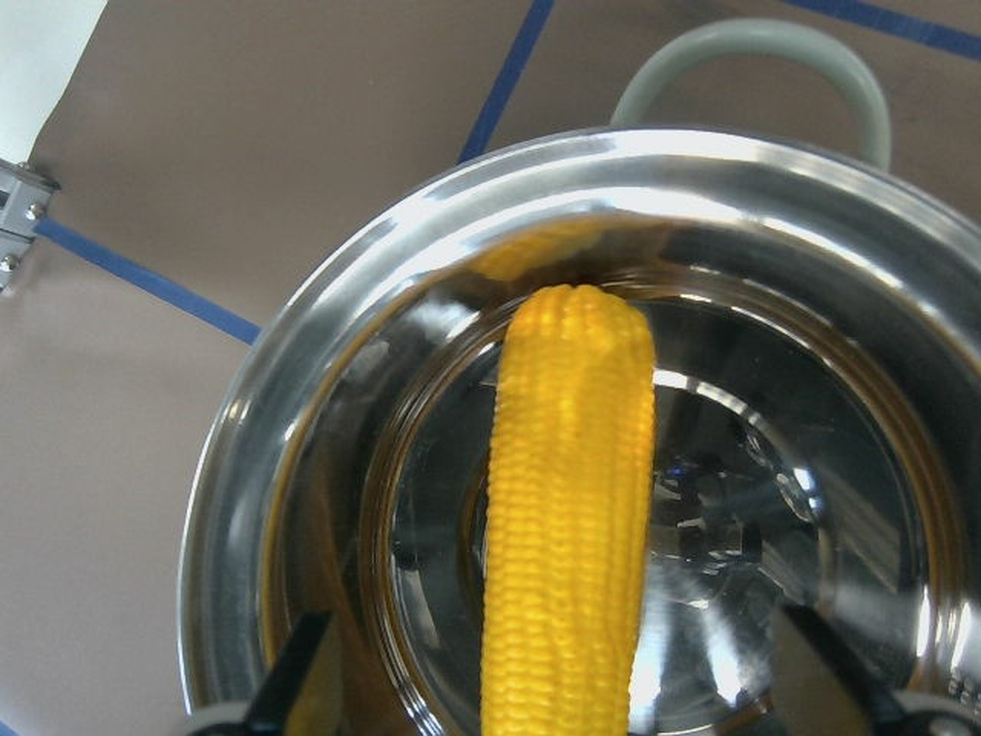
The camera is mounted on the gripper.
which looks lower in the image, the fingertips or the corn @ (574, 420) the fingertips
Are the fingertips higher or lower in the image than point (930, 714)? higher
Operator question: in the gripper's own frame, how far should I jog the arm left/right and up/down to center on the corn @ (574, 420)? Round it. right 1 cm, up 4 cm
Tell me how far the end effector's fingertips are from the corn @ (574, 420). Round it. 7 cm
